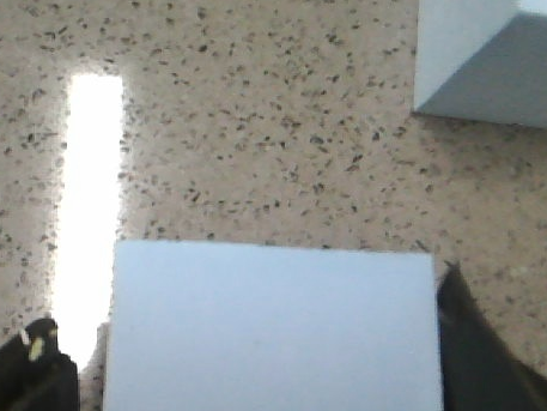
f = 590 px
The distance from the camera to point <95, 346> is 154 mm.
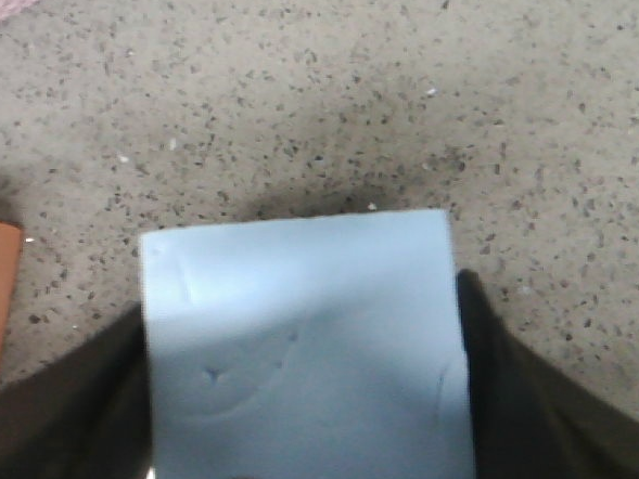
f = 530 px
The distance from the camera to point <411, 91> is 164 mm.
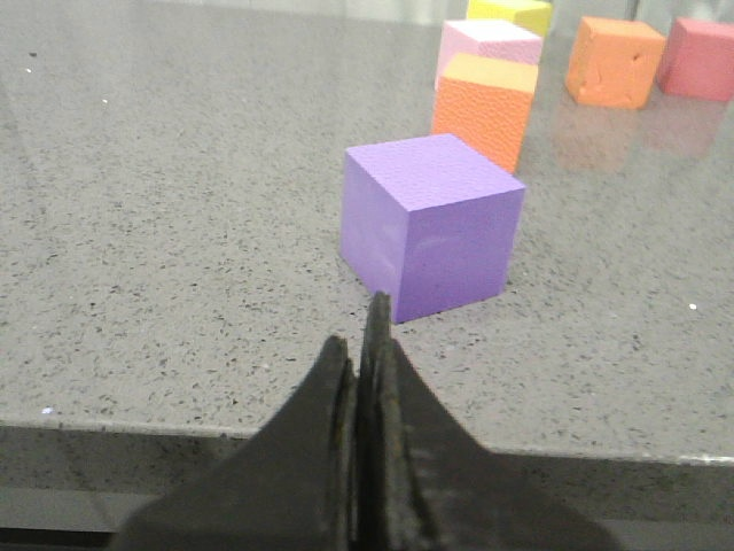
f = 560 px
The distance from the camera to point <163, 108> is 432 mm.
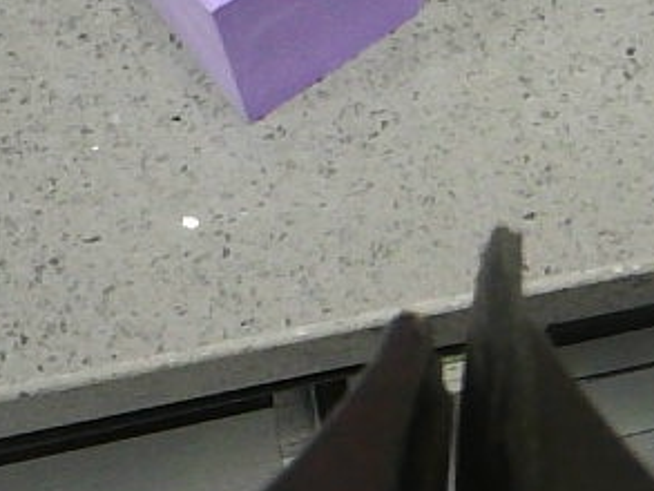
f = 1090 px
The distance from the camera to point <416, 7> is 304 mm.
